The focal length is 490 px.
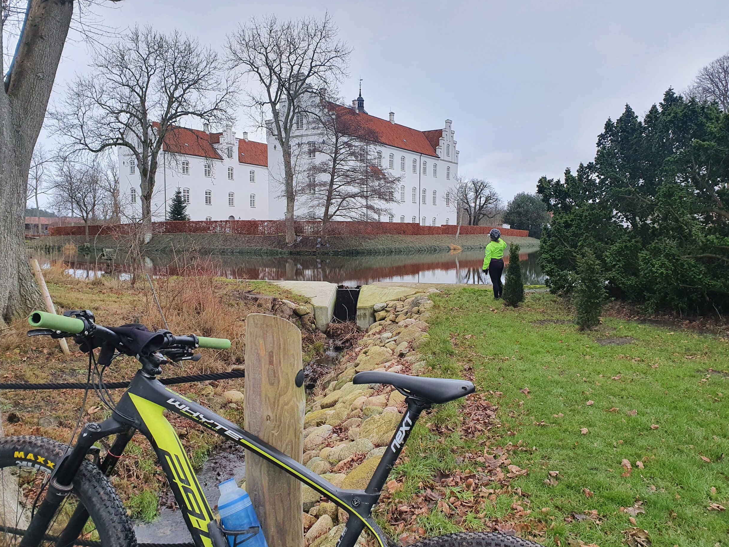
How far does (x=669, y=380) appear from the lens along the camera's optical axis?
18.4 feet

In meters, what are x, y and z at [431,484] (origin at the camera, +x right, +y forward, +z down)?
(0.51, 3.71, 1.60)

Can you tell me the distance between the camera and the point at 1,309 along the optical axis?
6.63 m

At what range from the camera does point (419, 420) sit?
4.85 metres

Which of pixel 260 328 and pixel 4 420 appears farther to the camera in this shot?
pixel 4 420

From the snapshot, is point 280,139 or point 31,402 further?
point 280,139

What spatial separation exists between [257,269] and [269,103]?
50.5 ft

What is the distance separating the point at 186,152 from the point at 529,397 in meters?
52.7

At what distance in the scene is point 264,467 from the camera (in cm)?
206

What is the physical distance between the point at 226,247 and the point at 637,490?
40394 millimetres

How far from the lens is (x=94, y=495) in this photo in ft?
5.87

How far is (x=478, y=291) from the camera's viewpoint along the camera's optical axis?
13.7 meters

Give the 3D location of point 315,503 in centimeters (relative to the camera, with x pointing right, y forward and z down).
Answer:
(-39, 394, 185)

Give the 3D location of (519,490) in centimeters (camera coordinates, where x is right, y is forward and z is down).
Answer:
(110, 349, 155)

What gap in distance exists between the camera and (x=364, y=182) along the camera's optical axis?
38.8 metres

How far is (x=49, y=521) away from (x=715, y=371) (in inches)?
272

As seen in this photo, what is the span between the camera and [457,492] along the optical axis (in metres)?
3.56

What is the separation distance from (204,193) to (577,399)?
56176mm

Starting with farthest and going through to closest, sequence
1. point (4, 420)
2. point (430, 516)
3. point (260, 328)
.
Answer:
point (4, 420) > point (430, 516) > point (260, 328)

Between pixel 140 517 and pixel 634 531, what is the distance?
411 centimetres

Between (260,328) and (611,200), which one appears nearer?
(260,328)

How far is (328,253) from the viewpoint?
1513 inches

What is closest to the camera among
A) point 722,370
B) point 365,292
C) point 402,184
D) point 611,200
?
point 722,370
